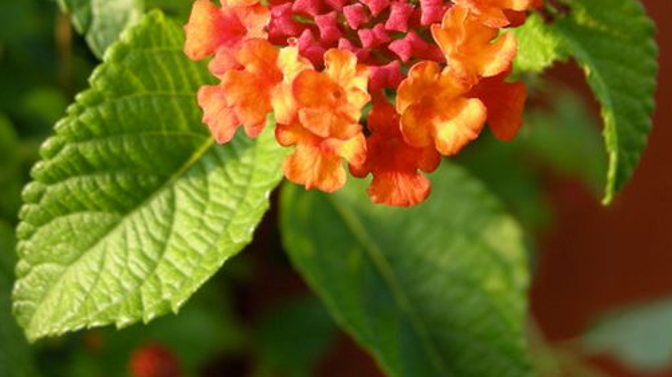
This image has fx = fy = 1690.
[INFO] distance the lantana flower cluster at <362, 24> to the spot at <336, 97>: 11 millimeters
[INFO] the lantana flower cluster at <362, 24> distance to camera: 176 millimeters
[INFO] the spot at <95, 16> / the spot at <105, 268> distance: 32 millimeters
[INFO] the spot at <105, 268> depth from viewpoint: 186 millimeters
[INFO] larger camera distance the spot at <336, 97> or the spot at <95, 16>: the spot at <95, 16>
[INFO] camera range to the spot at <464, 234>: 228 millimeters
